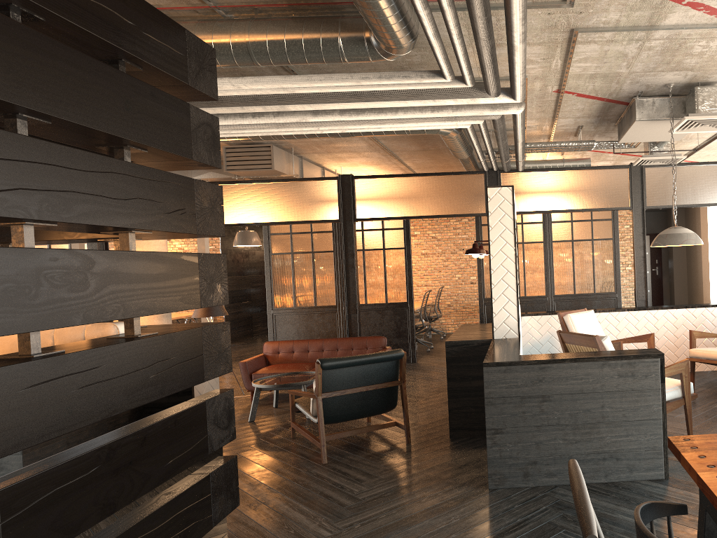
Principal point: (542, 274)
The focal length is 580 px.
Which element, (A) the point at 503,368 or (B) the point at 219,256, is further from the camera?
(A) the point at 503,368

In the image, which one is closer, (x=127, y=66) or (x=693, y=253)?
(x=127, y=66)

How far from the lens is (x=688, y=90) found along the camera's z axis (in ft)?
19.1

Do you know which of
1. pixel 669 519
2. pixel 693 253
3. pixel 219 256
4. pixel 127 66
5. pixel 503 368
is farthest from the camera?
pixel 693 253

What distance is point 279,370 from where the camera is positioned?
22.0ft

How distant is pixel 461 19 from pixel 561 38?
803 millimetres

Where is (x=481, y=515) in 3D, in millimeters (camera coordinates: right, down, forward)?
(-355, 1400, 3385)

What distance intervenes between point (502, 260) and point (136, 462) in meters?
2.94

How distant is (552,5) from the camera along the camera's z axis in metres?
3.73

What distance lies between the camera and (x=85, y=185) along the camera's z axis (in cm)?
227

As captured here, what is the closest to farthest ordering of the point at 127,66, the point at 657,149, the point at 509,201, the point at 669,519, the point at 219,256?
the point at 669,519
the point at 127,66
the point at 219,256
the point at 509,201
the point at 657,149

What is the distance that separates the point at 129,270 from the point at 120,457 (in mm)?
777

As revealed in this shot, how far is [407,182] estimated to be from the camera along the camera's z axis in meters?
7.87

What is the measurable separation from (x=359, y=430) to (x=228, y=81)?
2805 mm

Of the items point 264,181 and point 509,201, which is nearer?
point 509,201

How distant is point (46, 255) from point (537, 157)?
24.7 ft

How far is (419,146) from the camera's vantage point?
7880mm

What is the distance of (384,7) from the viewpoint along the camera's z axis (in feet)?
9.53

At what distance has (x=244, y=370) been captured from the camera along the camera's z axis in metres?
6.67

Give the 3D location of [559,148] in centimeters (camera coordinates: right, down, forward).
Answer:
(19, -160, 734)

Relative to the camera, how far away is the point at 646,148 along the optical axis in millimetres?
7720

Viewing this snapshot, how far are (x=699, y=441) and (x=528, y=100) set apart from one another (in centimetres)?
456

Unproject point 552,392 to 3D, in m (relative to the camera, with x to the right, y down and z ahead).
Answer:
(0.06, 0.76, 3.77)
